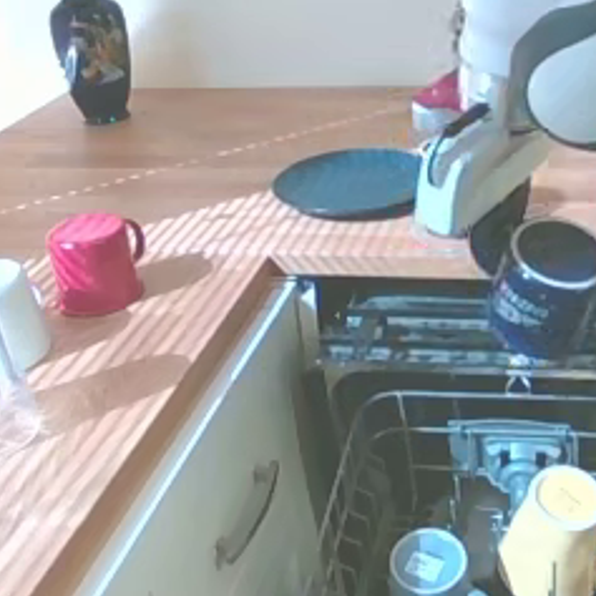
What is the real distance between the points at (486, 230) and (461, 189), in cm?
11.4
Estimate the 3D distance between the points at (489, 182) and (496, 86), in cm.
8.6
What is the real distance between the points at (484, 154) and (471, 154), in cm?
1.7
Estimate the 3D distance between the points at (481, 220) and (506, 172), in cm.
6.6
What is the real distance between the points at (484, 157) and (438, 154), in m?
0.04
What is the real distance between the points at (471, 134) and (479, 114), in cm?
1.7
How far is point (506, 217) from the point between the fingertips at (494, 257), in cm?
5.0
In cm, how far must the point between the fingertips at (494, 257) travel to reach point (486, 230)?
5.2
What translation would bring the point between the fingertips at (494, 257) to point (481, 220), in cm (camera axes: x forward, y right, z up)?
-4.9, -1.6, 3.5
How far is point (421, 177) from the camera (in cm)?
76.9
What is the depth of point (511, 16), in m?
0.71
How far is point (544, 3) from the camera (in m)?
0.70
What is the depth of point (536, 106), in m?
0.64
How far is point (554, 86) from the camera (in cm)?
62.0
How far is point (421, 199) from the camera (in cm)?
77.8
